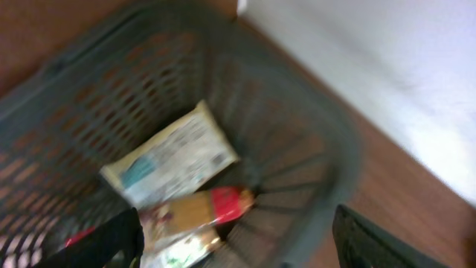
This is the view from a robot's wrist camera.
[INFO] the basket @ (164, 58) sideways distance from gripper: left by 108 mm
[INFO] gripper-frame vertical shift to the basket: up by 18 mm
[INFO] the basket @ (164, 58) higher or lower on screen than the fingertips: higher
